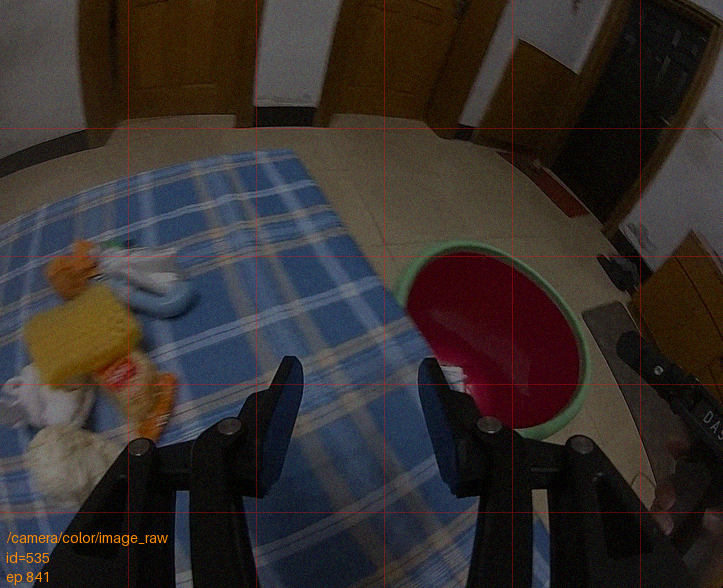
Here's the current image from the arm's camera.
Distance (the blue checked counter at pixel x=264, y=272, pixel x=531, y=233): 158cm
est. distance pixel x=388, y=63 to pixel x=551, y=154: 156cm
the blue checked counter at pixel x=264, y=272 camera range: 26cm
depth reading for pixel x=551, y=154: 217cm
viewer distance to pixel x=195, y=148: 130cm
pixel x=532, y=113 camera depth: 190cm
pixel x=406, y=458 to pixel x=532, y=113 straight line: 259cm
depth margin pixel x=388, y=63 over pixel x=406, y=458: 144cm
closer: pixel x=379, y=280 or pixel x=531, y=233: Pixel x=379, y=280
